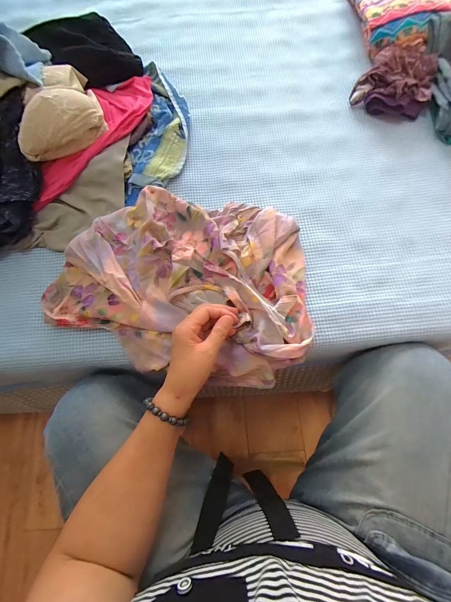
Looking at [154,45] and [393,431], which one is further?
[154,45]

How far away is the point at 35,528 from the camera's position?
31.83 inches

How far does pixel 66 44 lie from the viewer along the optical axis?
0.48 metres

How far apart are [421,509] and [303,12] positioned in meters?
0.92

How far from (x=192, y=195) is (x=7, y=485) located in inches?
38.51

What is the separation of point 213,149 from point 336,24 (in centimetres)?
40.2

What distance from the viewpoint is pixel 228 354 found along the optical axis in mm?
404

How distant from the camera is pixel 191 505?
1.298 ft

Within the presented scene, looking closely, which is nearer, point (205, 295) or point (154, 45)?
point (205, 295)

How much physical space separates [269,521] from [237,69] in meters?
0.77

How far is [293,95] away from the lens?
0.53m

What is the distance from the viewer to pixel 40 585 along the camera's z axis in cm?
27.1

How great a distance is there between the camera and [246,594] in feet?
0.72

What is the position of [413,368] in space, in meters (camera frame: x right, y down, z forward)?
(0.264, 0.096, 0.387)

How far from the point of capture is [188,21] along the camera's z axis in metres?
0.58

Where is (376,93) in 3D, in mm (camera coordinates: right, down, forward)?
(265, -365, 486)

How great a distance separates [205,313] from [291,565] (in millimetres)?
257

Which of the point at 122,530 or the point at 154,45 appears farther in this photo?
the point at 154,45

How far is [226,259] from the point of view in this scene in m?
0.40

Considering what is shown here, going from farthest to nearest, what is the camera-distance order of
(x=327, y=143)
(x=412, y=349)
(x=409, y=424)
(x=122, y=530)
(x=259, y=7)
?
(x=259, y=7), (x=327, y=143), (x=412, y=349), (x=409, y=424), (x=122, y=530)

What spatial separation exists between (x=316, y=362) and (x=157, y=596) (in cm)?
41.6

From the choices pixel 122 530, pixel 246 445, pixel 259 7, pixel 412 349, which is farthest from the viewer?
pixel 246 445

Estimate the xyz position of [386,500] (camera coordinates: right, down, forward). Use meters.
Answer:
(0.209, 0.261, 0.356)
